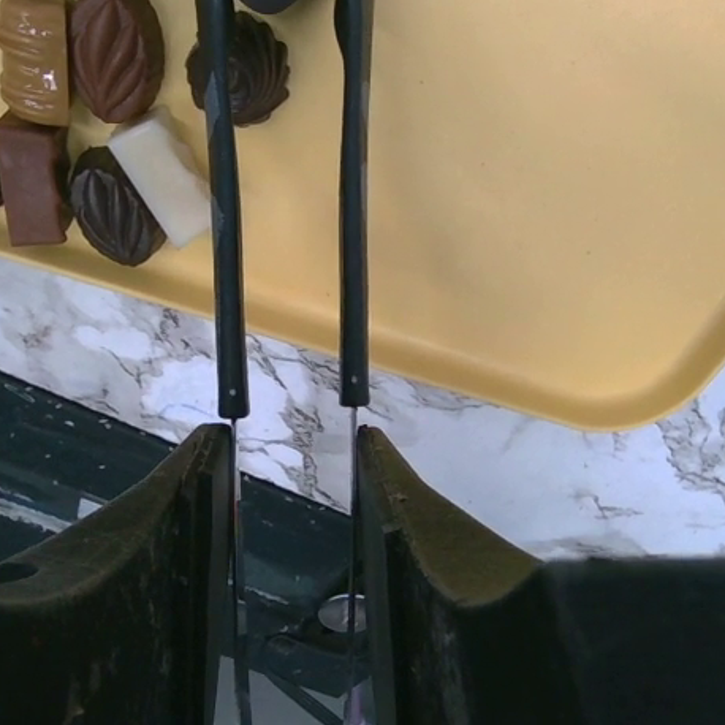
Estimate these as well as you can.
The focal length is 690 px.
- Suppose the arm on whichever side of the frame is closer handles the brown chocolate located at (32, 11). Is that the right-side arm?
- No
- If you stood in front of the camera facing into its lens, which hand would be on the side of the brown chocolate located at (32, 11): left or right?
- Right
